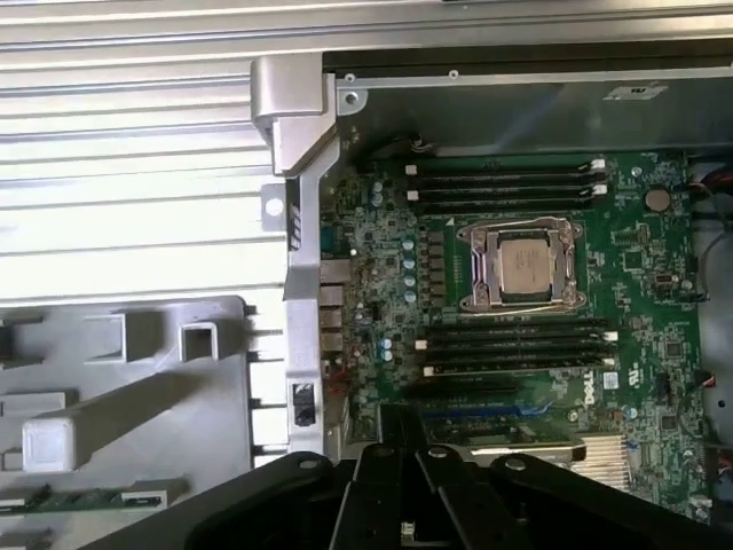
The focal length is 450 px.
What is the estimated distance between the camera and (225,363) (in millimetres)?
377

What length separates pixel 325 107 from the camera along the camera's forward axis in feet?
0.72

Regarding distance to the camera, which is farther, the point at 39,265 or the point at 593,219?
the point at 39,265

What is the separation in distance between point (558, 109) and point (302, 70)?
159mm

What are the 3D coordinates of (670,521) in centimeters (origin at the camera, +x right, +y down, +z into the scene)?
(5.4, 4.3, 7.8)

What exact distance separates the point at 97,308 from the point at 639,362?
17.63 inches

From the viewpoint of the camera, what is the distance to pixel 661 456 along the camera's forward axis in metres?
0.35

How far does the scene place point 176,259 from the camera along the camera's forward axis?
38.5 centimetres

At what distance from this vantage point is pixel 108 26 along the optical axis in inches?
15.28

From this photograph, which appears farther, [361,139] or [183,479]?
[183,479]

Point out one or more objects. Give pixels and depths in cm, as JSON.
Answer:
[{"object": "gray fixture", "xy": [127, 391], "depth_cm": 31.0}, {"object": "silver square socket", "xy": [527, 267], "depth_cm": 35.6}, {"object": "green motherboard", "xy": [653, 298], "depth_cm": 35.9}]

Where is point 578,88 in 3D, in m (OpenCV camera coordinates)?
(0.115, -0.104, 0.242)

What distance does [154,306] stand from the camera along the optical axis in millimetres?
379

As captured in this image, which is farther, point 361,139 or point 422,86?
point 361,139

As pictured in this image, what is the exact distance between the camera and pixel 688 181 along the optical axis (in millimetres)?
362

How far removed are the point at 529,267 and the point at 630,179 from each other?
11.2 centimetres

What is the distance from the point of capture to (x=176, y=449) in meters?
0.37

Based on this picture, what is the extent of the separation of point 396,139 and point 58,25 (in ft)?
1.06
